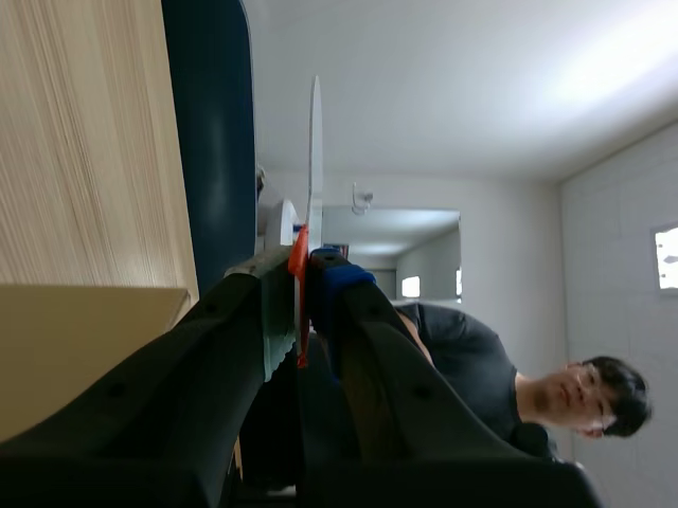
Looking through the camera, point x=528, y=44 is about 137 cm away.
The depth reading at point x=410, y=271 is 287 cm.
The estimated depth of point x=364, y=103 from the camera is 179 cm.
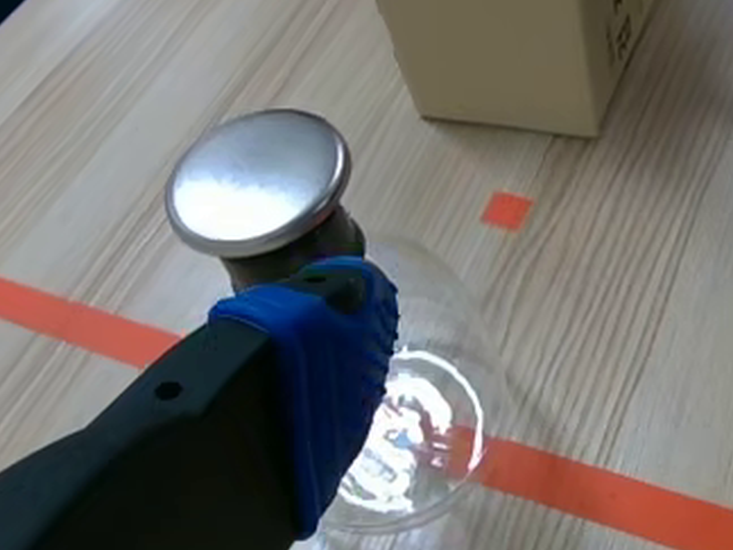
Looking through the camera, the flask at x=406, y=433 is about 35 cm away.
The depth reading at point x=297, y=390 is 11 cm.
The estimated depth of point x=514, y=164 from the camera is 41 cm.
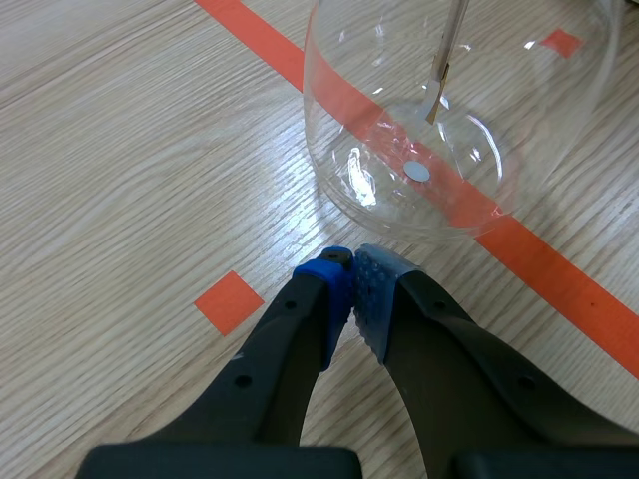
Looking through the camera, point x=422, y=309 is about 11 cm away.
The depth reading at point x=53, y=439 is 13 cm.
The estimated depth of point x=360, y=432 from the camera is 13 cm.
